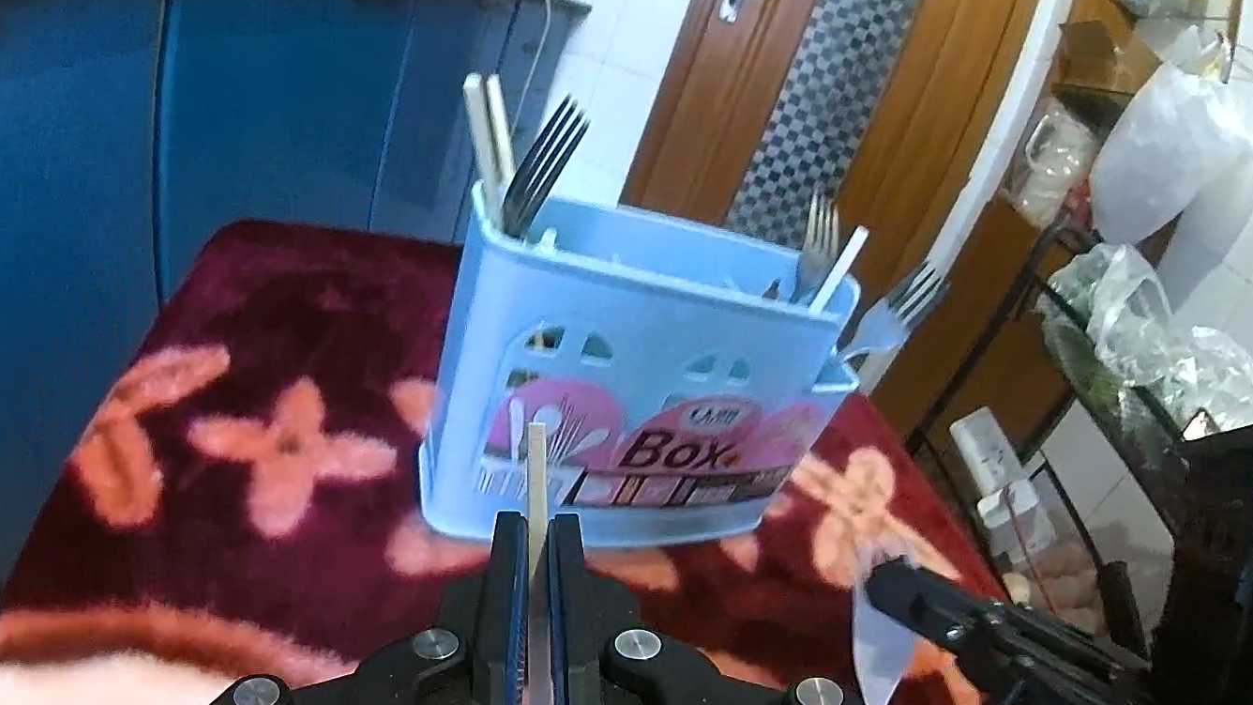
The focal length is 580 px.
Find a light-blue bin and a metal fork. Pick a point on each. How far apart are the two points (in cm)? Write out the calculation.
Light-blue bin: at (676, 390), depth ≈ 21.5 cm
Metal fork: at (884, 327), depth ≈ 25.3 cm
Difference in the image plane ≈ 12.4 cm
Depth difference = 25.3 - 21.5 = 3.8 cm
Straight-line distance = sqrt(difference in the image plane^2 + depth difference^2) = sqrt(12.4^2 + 3.8^2) = 13.0 cm
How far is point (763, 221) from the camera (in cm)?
148.3
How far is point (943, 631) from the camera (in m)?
0.13
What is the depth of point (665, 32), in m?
1.33
